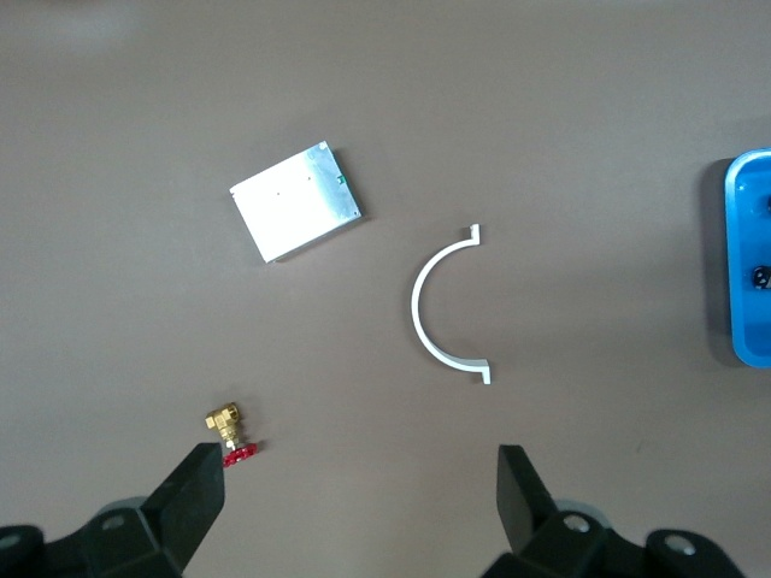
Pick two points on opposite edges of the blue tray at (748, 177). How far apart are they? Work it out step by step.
Physical span ≈ 25.5 cm
Edges: (748, 152), (748, 364)
Span in the image = 364 − 152 = 212 px
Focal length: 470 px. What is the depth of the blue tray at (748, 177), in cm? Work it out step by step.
Depth = focal length × physical span / span in the image = 470 × 25.5 / 212 = 56.5 cm
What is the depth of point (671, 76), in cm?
57.0
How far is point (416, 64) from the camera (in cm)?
57.7
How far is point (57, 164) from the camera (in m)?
0.600
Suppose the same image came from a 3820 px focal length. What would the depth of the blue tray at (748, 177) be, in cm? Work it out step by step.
Depth = focal length × physical span / span in the image = 3820 × 25.5 / 212 = 459.5 cm
